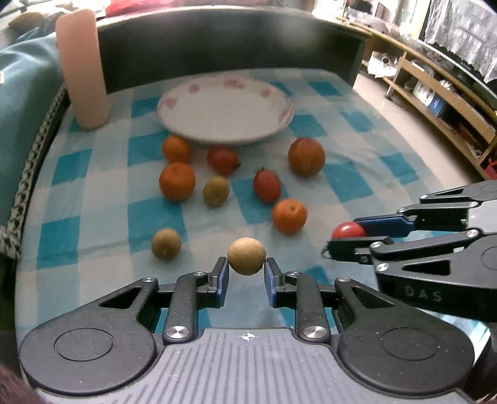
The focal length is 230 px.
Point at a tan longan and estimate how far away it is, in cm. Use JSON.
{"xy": [247, 255], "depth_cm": 13.9}
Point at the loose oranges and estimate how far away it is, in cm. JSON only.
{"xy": [177, 181], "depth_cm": 19.7}
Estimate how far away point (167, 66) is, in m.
0.33
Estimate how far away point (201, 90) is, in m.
0.31
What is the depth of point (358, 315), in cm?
6.4
